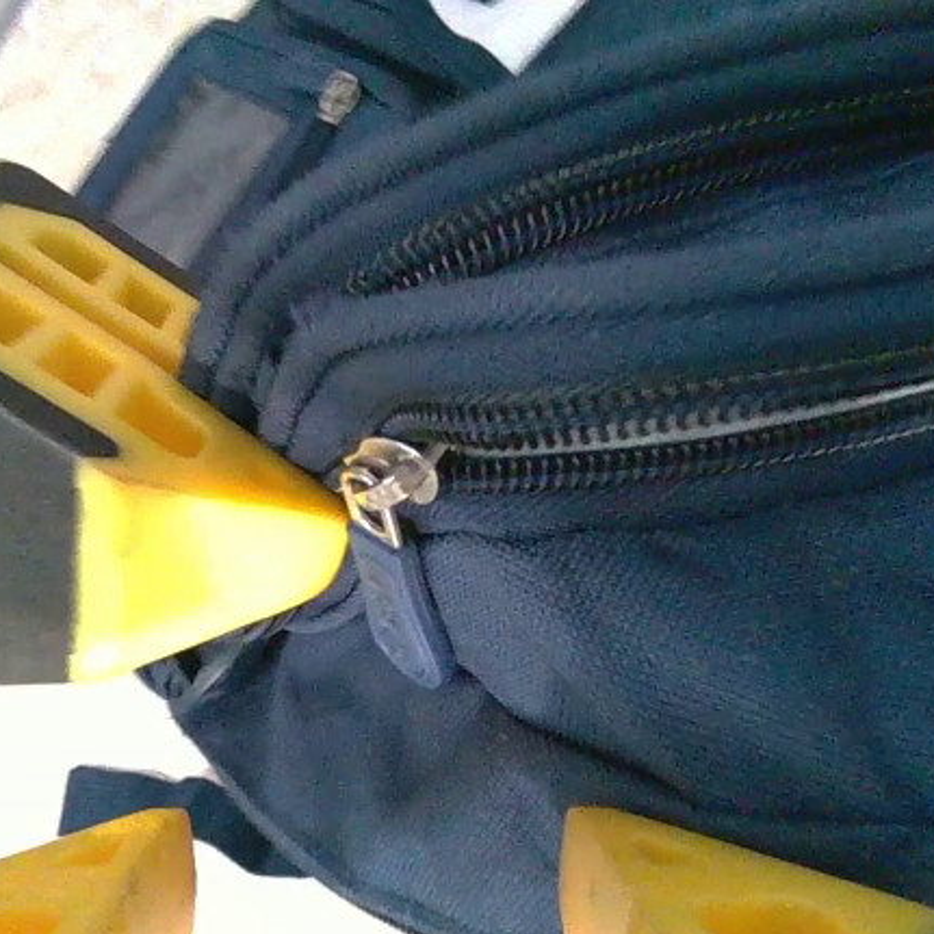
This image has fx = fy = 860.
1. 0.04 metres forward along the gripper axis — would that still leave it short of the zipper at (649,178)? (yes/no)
No.
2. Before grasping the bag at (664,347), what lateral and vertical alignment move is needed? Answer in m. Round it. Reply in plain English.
That's 0.03 metres right and 0.05 metres up.
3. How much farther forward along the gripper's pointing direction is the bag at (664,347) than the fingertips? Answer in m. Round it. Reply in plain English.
0.01 metres in the pointing direction.
